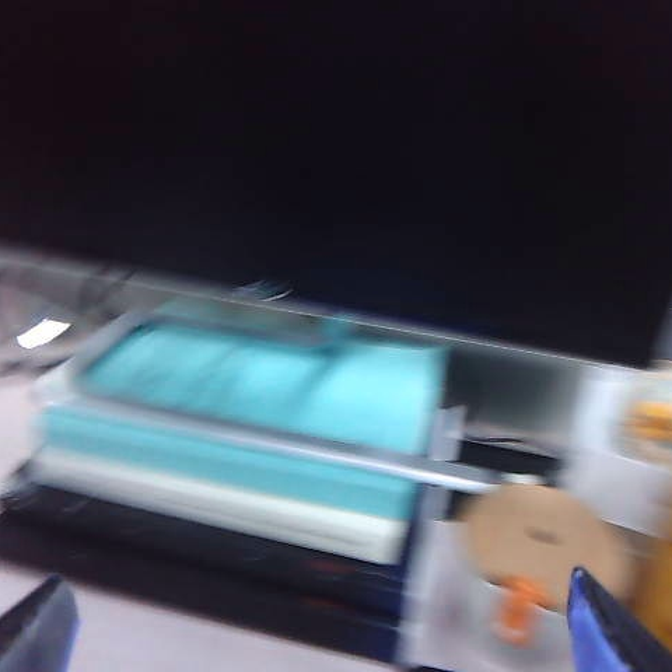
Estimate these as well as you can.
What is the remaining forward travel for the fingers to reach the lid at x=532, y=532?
0.23 m.
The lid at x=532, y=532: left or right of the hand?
Right.
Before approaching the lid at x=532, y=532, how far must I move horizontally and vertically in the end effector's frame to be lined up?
Right: 0.10 m / down: 0.25 m.
